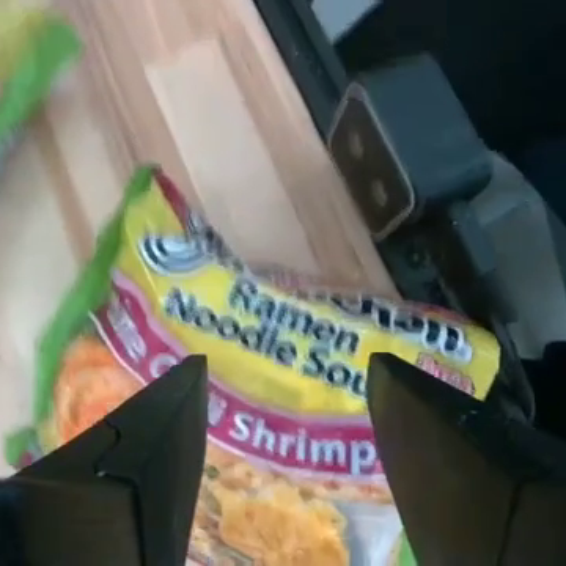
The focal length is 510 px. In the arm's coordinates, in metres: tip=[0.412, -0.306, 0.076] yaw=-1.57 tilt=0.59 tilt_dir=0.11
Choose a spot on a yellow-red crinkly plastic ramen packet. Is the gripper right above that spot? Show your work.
Yellow-red crinkly plastic ramen packet: pixel (277, 378)
Spot straight below the gripper: (294, 384)
Error right in the picture ~ -0.005 m
Error up in the picture ~ 0.002 m
Picture right, in the arm's axes = (cos(yaw), sin(yaw)) = (cos(-1.57), sin(-1.57)) = (0.001, -1.000)
Picture up, in the arm's axes = (-sin(yaw), cos(yaw)) = (1.000, 0.001)
Move = error right * picture right + error up * picture up = -0.005 * (0.001, -1.000) + 0.002 * (1.000, 0.001) = (0.002, 0.005) m
New position = tip + move = (0.412, -0.306) + (0.002, 0.005) = (0.414, -0.301) m
Distance to move = sqrt(0.002**2 + 0.005**2) = 0.005 m
Lined up (within 0.02 m)? 0.005 < 0.02, so yes
